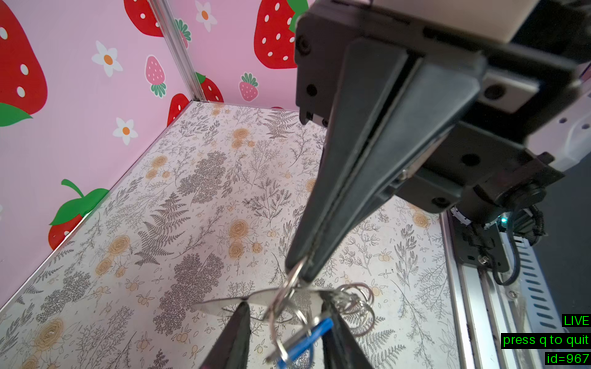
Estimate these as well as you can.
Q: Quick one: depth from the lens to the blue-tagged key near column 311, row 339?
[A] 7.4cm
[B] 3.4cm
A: [A] 7.4cm
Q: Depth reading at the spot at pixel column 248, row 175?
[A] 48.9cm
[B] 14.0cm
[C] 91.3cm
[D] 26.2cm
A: [A] 48.9cm
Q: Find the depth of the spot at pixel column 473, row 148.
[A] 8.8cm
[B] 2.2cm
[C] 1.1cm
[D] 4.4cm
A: [A] 8.8cm
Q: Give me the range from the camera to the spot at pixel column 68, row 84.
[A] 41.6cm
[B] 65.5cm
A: [A] 41.6cm
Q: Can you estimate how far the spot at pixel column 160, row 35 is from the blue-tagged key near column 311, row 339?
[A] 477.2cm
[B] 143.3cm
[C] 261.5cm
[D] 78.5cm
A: [D] 78.5cm
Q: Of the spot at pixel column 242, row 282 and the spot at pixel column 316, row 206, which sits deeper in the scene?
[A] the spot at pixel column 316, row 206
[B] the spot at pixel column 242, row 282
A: [B] the spot at pixel column 242, row 282
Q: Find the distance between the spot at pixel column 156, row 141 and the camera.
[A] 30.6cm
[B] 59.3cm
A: [B] 59.3cm
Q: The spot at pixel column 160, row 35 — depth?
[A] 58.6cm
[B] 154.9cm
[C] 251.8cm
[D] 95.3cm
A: [A] 58.6cm
